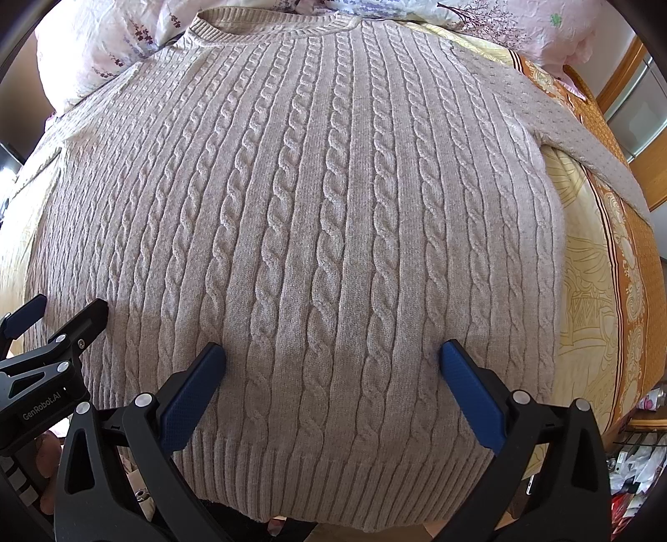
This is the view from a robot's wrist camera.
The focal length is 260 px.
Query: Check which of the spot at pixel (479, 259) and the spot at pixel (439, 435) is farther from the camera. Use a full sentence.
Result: When the spot at pixel (479, 259) and the spot at pixel (439, 435) are compared by camera distance, the farther is the spot at pixel (479, 259).
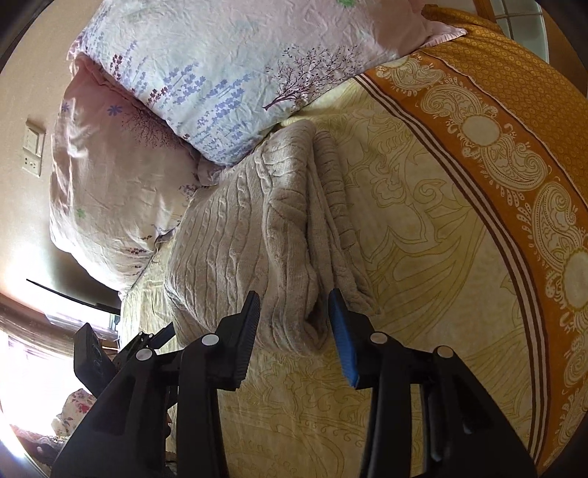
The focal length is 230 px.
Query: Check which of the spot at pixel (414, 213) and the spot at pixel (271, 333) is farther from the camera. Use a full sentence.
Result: When the spot at pixel (414, 213) and the spot at pixel (271, 333) are compared by camera distance, the farther is the spot at pixel (414, 213).
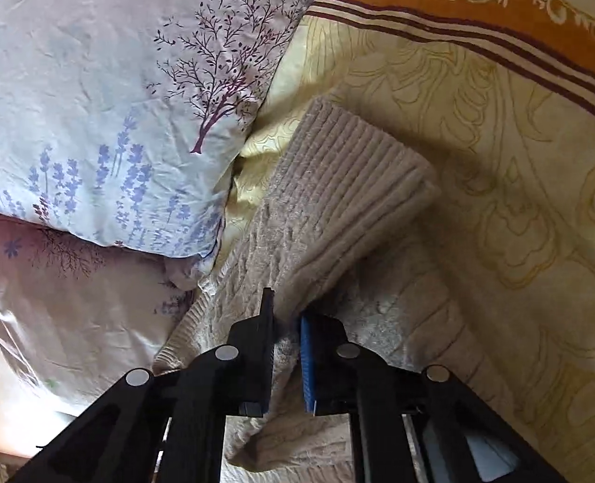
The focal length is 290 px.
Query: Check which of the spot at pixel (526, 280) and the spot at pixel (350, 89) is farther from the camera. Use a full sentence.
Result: When the spot at pixel (526, 280) and the spot at pixel (350, 89) are compared by camera distance, the farther is the spot at pixel (350, 89).
